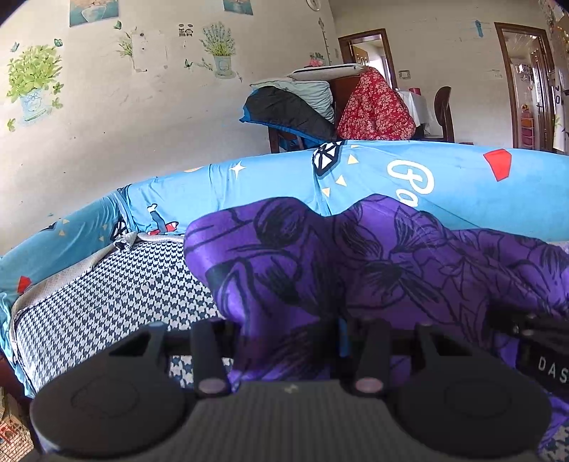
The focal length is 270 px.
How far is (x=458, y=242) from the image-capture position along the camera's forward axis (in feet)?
0.59

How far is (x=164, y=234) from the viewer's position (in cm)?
70.0

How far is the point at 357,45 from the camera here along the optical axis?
3.41 m

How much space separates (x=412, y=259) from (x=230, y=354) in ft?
0.48

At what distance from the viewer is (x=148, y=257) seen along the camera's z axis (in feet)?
1.98

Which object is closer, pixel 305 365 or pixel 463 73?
pixel 305 365

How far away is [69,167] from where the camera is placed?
34.69 inches

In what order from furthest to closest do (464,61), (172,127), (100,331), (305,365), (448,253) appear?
(464,61)
(172,127)
(100,331)
(448,253)
(305,365)

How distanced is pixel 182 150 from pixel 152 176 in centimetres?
23.8

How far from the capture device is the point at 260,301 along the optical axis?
0.10m

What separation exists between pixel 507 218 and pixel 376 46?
14.263ft

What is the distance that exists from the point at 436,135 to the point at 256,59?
5.215 ft

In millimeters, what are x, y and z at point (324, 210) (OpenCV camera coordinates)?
(63, -64, 487)

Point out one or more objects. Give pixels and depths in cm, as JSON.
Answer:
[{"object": "houndstooth bed cover", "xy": [106, 302], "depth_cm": 45.4}, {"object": "purple garment", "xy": [355, 256], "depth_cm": 19.6}]

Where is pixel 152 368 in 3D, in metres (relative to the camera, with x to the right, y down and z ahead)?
(-0.038, 0.034, 0.060)

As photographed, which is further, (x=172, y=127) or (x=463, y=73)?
(x=463, y=73)

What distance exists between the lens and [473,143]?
2896 millimetres

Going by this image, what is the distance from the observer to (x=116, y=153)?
1067 mm
